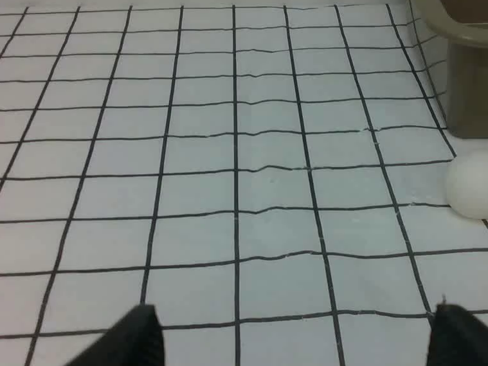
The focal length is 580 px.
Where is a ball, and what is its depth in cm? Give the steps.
Pixel: (480, 179)
Endpoints: (481, 150), (481, 219)
Span in the image = 219 - 150 = 69 px
Real span ~ 3.9 cm
Distance = focal length * real span / span in the image = 580 * 3.9 / 69 = 32.8 cm
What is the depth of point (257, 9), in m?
0.56
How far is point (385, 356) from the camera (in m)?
0.27
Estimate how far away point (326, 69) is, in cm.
47.1
